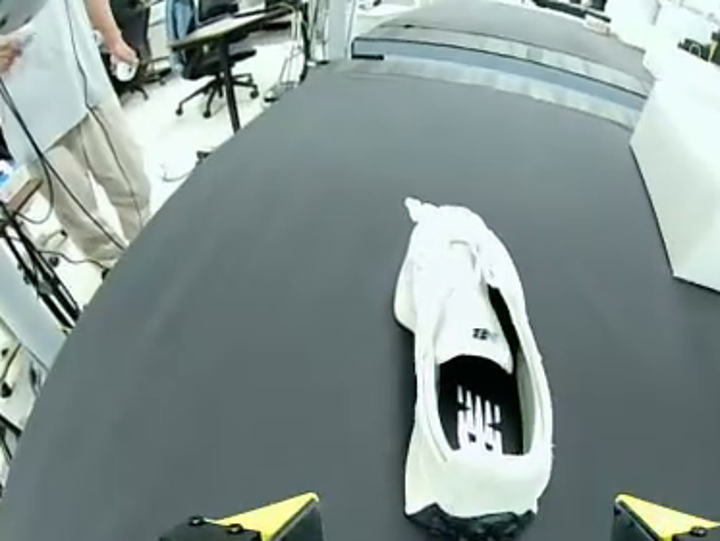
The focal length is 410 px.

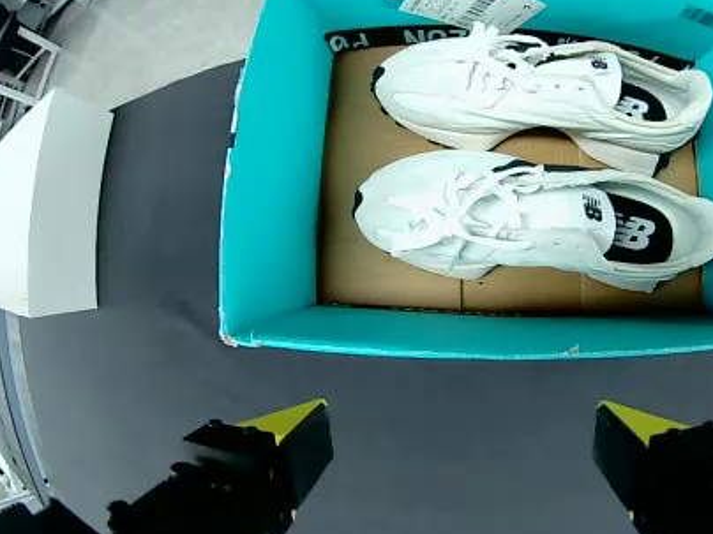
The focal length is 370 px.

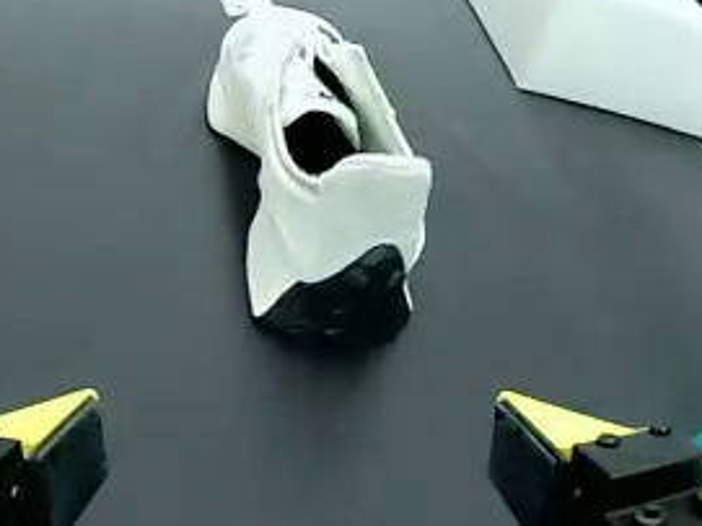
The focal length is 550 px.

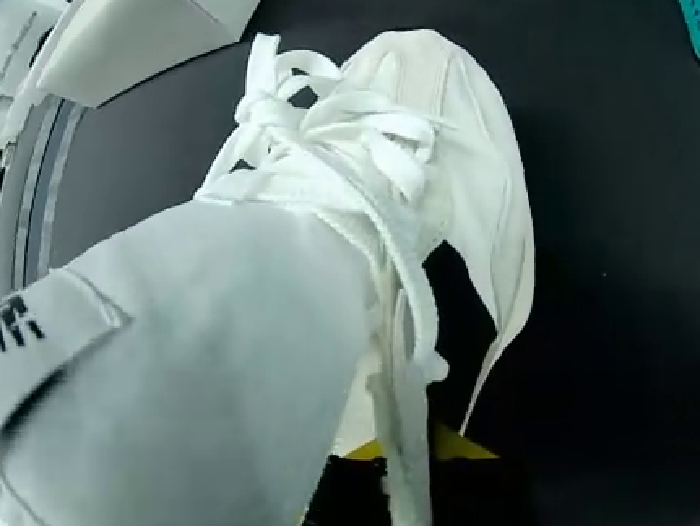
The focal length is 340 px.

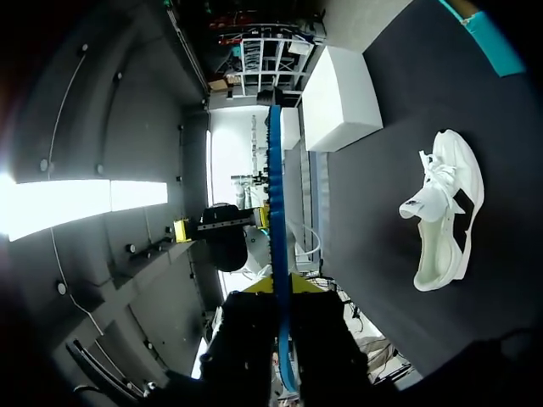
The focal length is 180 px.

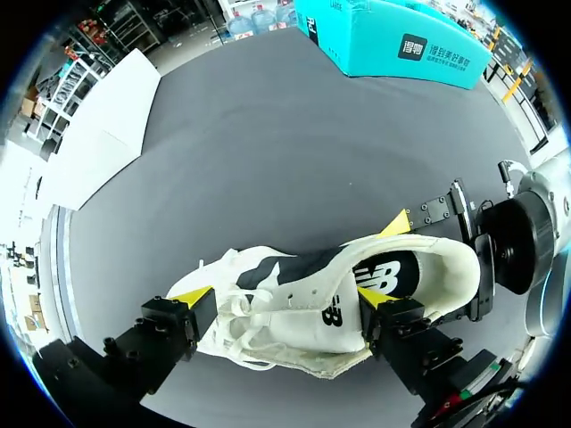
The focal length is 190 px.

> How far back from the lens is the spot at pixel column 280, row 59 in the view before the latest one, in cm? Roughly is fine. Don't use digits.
Three hundred two centimetres.
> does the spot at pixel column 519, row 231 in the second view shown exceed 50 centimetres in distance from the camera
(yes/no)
No.
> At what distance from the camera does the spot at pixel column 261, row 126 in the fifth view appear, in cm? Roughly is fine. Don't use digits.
Four hundred twenty-seven centimetres.
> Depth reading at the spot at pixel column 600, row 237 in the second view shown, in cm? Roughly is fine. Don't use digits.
Twenty-one centimetres.
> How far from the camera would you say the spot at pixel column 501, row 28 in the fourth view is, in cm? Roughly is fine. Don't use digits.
Eighteen centimetres.
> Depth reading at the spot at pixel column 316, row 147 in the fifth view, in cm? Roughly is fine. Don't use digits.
Seventy-one centimetres.
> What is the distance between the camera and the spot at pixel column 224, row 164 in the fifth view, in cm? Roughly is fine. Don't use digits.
Four hundred fifty centimetres.
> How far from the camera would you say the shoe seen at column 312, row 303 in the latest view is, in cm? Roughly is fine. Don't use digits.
Nine centimetres.
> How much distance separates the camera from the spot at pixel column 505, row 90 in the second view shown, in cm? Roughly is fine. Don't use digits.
Twenty-four centimetres.
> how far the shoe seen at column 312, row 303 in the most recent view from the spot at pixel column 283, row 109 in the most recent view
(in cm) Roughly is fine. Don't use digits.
Twenty-five centimetres.
